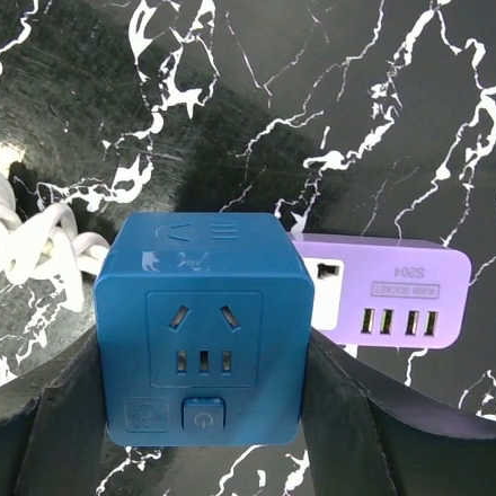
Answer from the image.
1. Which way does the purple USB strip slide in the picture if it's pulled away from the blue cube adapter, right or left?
right
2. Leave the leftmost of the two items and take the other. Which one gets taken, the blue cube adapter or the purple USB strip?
the purple USB strip
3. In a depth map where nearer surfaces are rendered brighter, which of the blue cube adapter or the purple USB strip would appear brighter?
the blue cube adapter
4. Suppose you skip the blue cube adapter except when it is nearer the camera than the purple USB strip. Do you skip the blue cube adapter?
no
